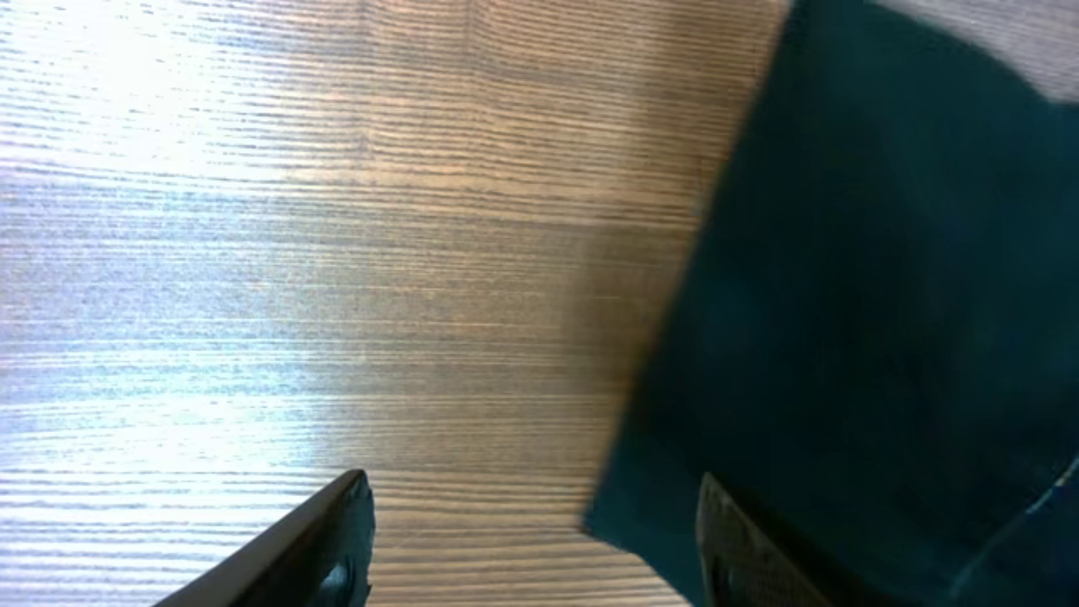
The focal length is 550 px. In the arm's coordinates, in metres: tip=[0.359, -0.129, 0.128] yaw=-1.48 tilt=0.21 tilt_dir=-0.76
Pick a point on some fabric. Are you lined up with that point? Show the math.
Fabric: at (860, 381)
Where the gripper would land: (484, 281)
Error right in the picture ≈ 0.182 m
Error up in the picture ≈ -0.056 m
Picture right, in the arm's axes = (cos(yaw), sin(yaw)) = (cos(-1.48), sin(-1.48)) = (0.091, -0.996)
Picture up, in the arm's axes = (-sin(yaw), cos(yaw)) = (0.996, 0.091)
Move = error right × picture right + error up × picture up = 0.182 × (0.091, -0.996) + (-0.056) × (0.996, 0.091) = (-0.039, -0.186) m
New position = tip + move = (0.359, -0.129) + (-0.039, -0.186) = (0.320, -0.315) m
Length of the move = √((-0.039)² + (-0.186)²) = 0.190 m
Lined up (within 0.02 m)? 0.190 ≥ 0.02, so no
